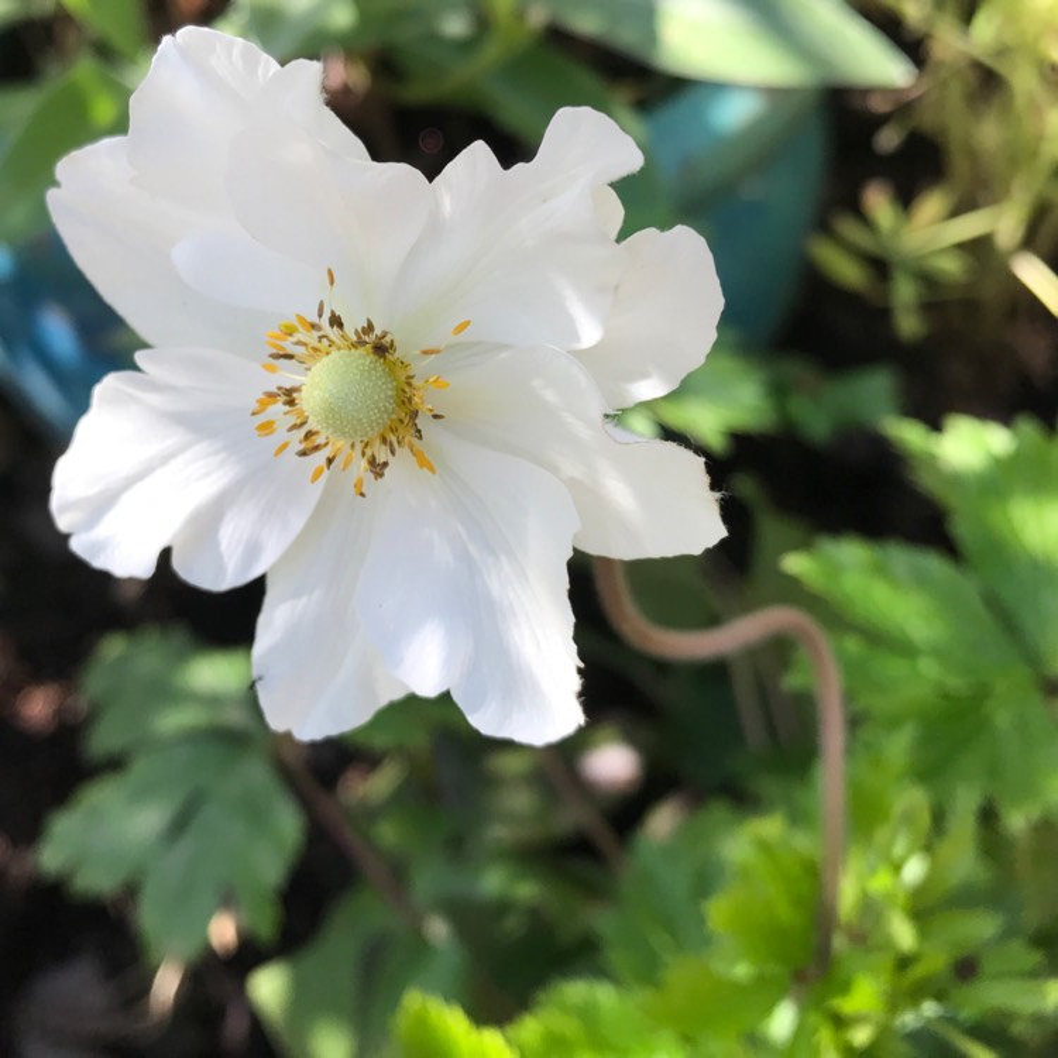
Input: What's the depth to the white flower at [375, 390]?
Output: Around 18.1cm
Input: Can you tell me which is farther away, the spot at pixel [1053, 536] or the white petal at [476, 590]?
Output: The spot at pixel [1053, 536]
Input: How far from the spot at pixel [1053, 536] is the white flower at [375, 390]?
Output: Around 11.2cm
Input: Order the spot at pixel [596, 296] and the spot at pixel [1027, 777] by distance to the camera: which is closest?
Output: The spot at pixel [596, 296]
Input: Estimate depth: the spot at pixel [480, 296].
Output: Around 17.5cm
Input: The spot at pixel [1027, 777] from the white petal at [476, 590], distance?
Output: Around 9.3cm
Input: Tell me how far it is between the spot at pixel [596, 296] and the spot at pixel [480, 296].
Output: Around 1.4cm
